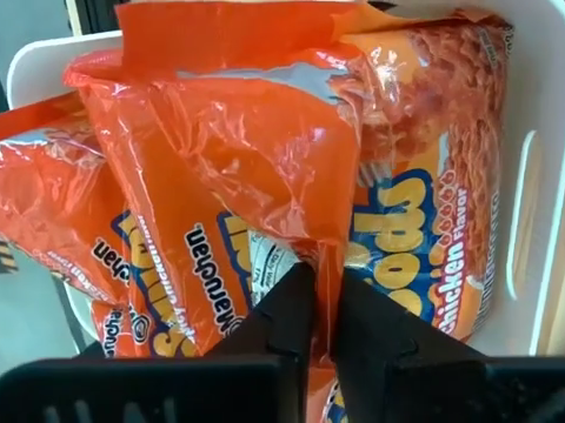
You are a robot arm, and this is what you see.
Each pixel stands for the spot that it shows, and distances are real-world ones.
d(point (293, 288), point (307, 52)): 0.058 m
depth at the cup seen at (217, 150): No cup in this image
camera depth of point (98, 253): 0.148 m
